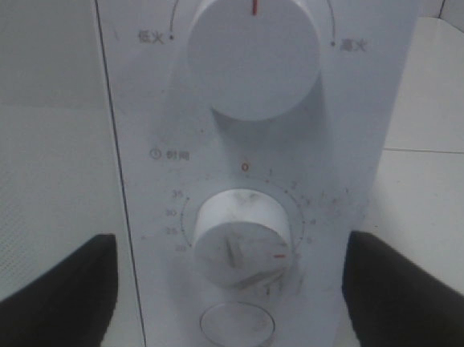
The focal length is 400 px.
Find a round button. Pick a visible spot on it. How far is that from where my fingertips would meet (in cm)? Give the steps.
Where the fingertips would meet: at (231, 261), depth ≈ 12.0 cm
Round button: at (242, 325), depth ≈ 19.2 cm
Ahead = object depth - fingertip depth = 19.2 - 12.0 = 7.2 cm
Right of the fingertips ≈ 0.6 cm
Down from the fingertips ≈ 4.9 cm
Total distance = √(ahead² + right² + down²) = √(7.2² + 0.6² + 4.9²) = 8.7 cm
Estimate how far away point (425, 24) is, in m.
0.89
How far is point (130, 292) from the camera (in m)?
0.18
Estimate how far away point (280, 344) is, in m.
0.20
